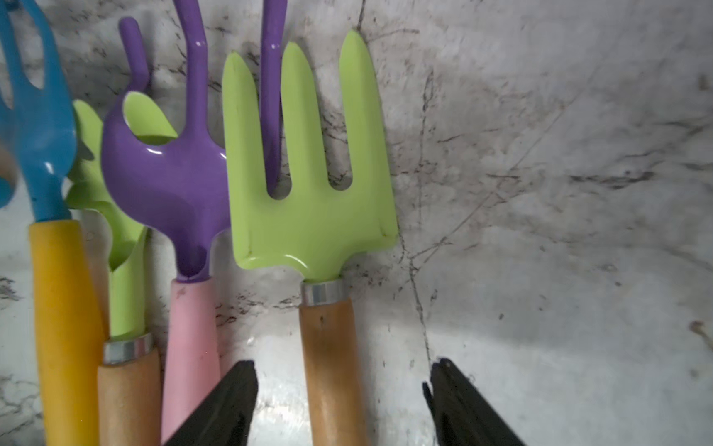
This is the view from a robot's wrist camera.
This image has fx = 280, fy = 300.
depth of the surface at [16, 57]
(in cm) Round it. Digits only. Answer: 12
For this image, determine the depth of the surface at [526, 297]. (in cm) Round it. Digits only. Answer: 12
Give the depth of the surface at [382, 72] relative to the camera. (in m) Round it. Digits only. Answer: 0.12
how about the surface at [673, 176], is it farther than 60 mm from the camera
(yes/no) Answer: Yes
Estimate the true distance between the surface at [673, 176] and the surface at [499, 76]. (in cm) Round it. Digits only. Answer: 8
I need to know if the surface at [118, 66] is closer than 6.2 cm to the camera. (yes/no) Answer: No
